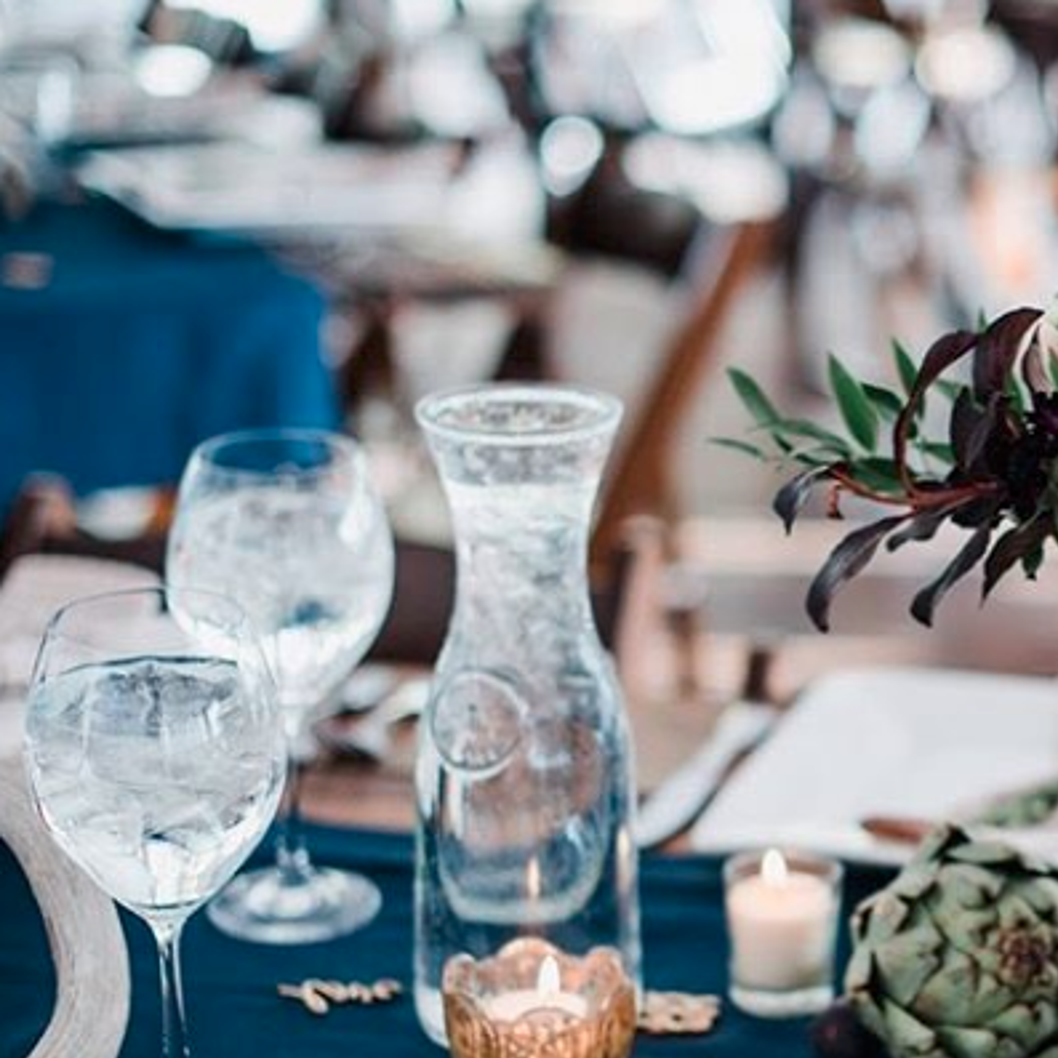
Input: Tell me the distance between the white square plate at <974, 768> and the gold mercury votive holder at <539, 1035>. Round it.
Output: 0.5 m
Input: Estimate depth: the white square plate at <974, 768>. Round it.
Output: 1.8 m
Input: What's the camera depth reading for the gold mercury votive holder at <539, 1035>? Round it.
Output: 1.4 m
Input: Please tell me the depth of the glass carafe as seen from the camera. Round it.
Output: 1.5 m
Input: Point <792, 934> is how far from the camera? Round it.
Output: 1.5 m
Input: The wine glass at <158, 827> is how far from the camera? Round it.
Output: 1.3 m
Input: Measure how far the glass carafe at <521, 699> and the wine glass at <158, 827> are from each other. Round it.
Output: 0.2 m
